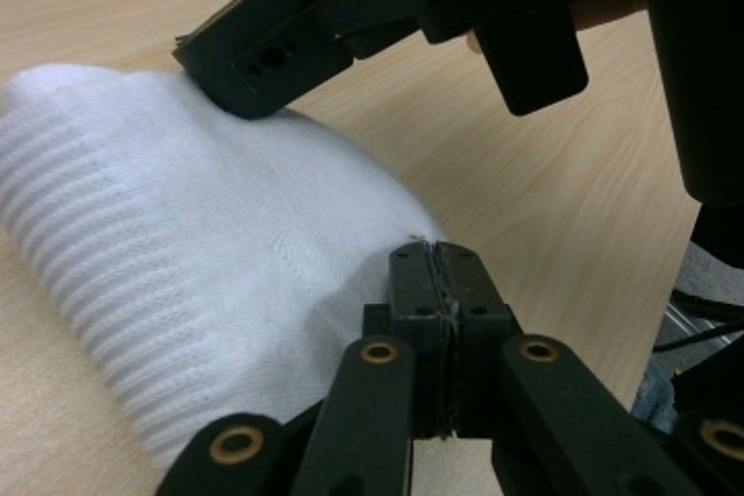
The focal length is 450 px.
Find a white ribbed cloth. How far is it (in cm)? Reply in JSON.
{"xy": [207, 226], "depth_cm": 8.3}
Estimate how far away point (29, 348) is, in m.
0.092
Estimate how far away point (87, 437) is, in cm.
8.9
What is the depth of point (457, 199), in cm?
16.2
